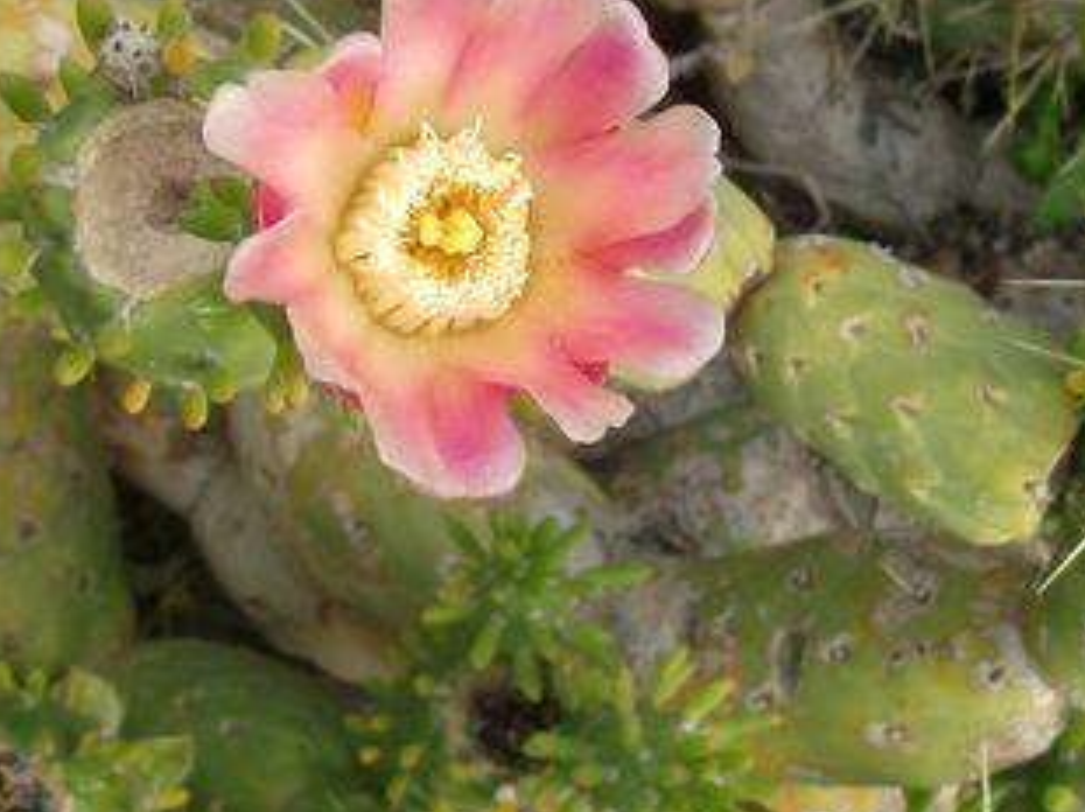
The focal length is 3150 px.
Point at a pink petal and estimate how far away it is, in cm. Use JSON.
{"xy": [428, 19], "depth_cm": 32.8}
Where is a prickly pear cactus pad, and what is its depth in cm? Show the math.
Pixel: (908, 386)
Opposite edges: (764, 285), (1048, 488)
Size in pixels = √((1048 − 764)² + (488 − 285)²) = 349 px
True size ≈ 4.4 cm
Distance = focal length × true size ÷ size in pixels = 3150 × 4.4 ÷ 349 = 39.7 cm
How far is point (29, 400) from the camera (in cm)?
47.5
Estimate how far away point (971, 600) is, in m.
0.413
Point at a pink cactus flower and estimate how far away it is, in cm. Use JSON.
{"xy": [477, 208], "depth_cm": 33.6}
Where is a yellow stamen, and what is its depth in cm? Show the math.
Pixel: (439, 236)
Opposite edges: (400, 330), (481, 131)
Size in pixels = √((481 − 400)² + (330 − 131)²) = 215 px
True size ≈ 2.3 cm
Distance = focal length × true size ÷ size in pixels = 3150 × 2.3 ÷ 215 = 33.7 cm
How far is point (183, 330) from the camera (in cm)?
34.4
